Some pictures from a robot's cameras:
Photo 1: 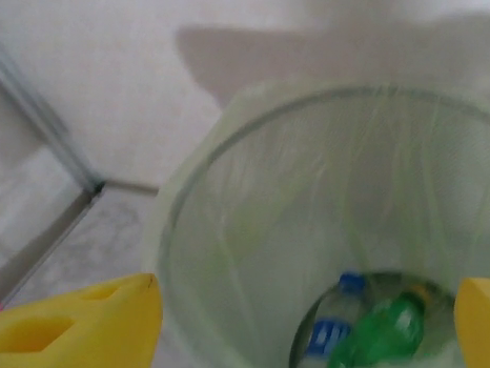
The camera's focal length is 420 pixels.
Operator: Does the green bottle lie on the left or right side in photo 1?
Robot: Right.
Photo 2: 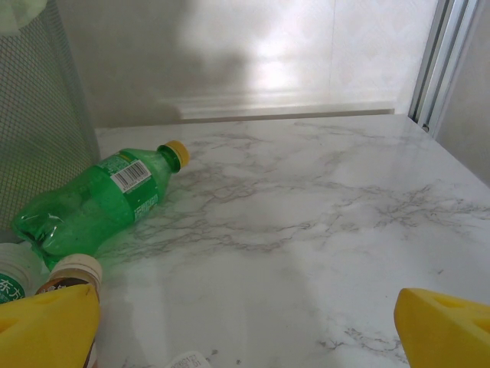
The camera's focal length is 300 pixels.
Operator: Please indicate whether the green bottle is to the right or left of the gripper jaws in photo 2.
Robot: Left.
